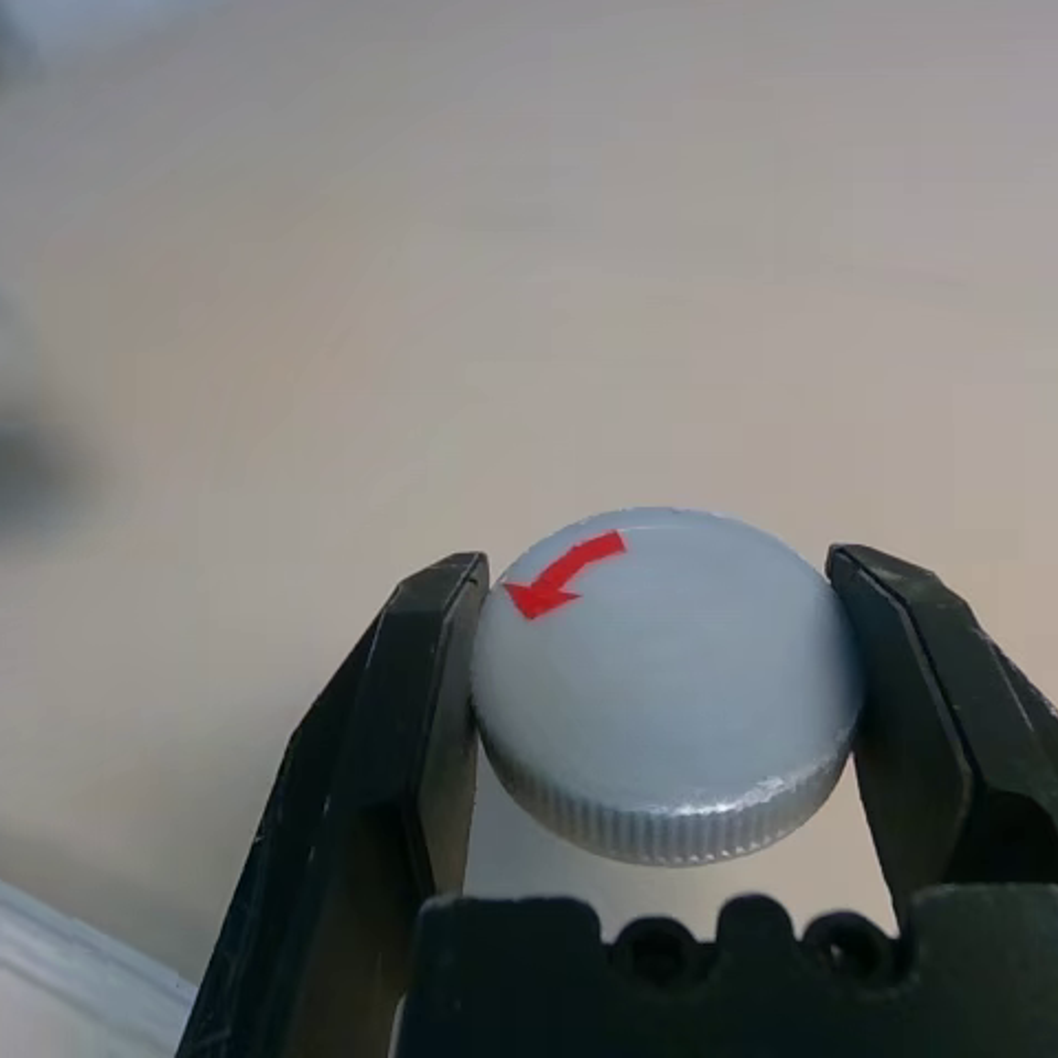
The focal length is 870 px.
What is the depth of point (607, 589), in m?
0.118
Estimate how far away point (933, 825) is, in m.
0.088
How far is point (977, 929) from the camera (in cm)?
6.2
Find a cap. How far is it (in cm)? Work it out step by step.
Pixel: (666, 679)
Edge pixels: (474, 712), (854, 662)
Size in the image = sqrt((854 - 474)^2 + (712 - 662)^2) = 383 px
Real size: about 4.9 cm
Distance from the camera = focal length * real size / size in the image = 870 * 4.9 / 383 = 11.1 cm
